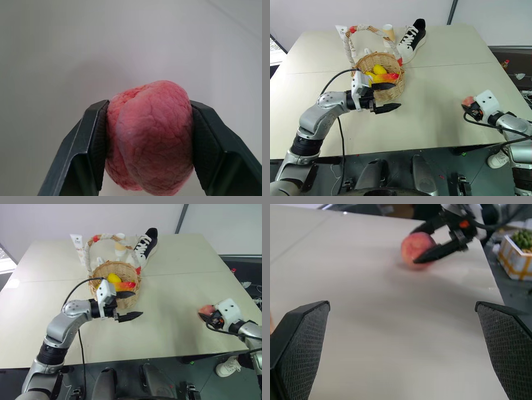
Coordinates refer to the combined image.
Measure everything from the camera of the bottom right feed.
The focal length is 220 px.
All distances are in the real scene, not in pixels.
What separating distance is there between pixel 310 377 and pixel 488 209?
13.32 inches

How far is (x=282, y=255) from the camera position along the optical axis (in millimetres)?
384

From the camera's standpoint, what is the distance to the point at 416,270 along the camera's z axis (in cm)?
38.3

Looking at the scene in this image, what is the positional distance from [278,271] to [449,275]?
11.19 inches

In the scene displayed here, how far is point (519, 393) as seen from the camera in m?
0.077

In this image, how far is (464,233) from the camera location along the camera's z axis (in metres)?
0.326

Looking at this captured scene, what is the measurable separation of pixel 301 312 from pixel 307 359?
17 mm

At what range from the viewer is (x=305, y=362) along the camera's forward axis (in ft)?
0.240

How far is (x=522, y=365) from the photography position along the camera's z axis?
75mm

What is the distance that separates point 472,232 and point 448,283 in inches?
3.34

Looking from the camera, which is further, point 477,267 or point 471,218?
point 477,267

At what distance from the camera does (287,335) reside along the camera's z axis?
2.59 inches

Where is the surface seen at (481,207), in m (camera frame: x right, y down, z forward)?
(0.118, -0.140, 0.325)

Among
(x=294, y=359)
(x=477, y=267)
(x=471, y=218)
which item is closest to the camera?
(x=294, y=359)

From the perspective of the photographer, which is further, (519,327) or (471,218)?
(471,218)

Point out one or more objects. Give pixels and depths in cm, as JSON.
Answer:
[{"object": "peach", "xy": [416, 248], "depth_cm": 35.8}]

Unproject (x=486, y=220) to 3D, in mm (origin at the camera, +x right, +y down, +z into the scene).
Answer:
(126, -121, 330)

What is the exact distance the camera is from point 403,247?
374mm
